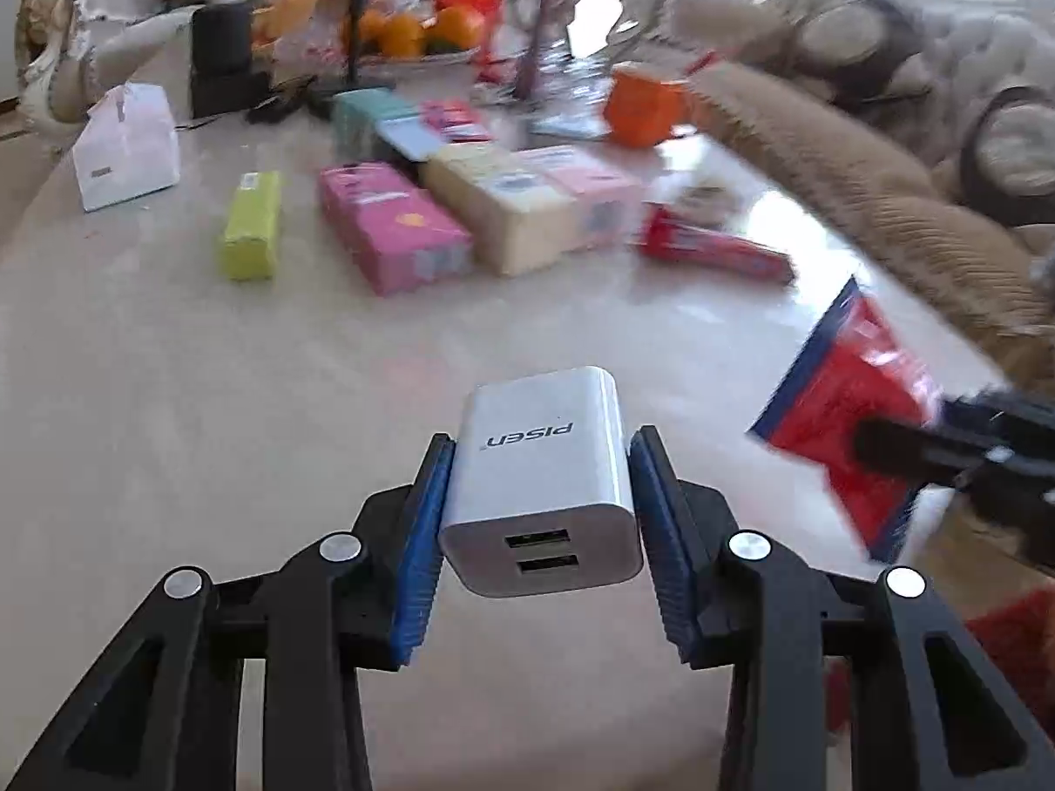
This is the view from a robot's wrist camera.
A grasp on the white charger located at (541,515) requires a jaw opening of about 3.5 centimeters.
